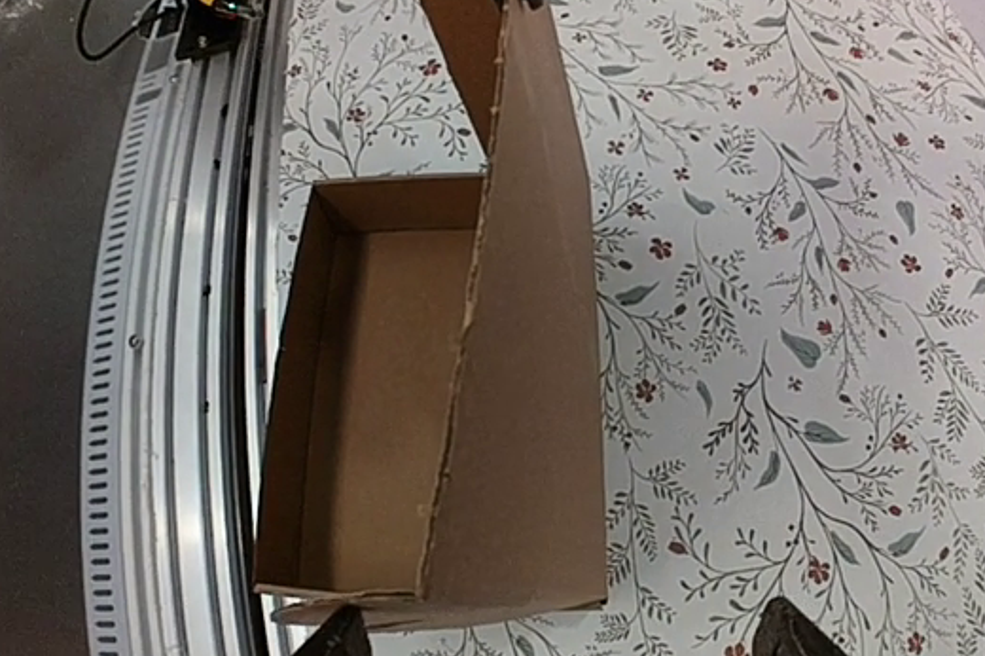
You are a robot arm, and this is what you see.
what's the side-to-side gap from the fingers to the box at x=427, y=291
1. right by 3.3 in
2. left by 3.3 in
2.

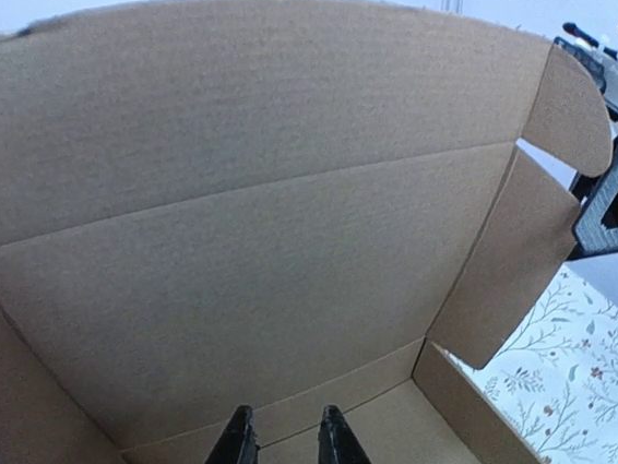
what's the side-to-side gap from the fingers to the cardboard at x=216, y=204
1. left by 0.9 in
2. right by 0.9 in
1.

